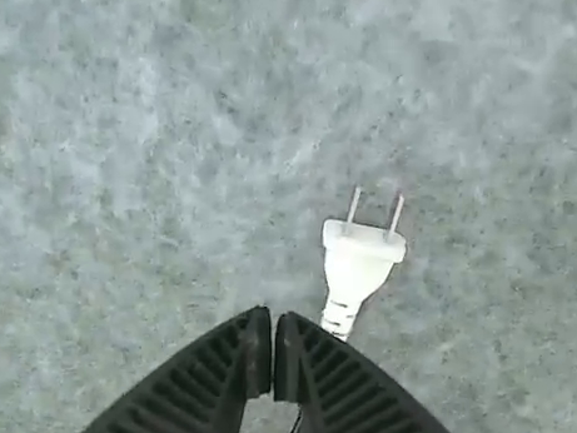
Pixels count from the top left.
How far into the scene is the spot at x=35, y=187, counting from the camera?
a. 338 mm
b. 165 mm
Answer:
b. 165 mm
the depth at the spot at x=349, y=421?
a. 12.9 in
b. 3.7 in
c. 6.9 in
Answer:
b. 3.7 in
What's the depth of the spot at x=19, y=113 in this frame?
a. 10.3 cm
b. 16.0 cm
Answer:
b. 16.0 cm
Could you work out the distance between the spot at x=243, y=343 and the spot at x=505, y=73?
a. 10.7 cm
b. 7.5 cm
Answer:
a. 10.7 cm
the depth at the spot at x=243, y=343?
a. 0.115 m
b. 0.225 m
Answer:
a. 0.115 m
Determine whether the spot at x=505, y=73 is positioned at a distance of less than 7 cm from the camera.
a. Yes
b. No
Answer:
b. No
